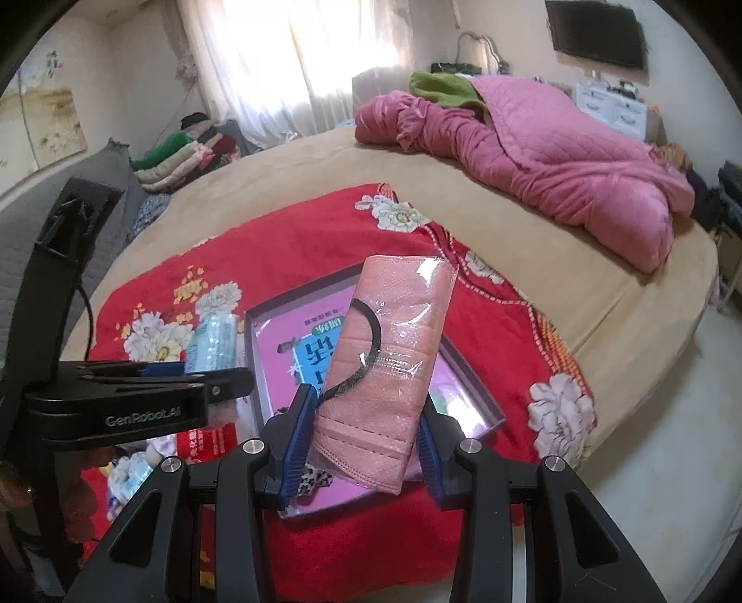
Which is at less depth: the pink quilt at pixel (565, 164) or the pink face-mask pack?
The pink face-mask pack
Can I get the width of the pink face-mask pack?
39 mm
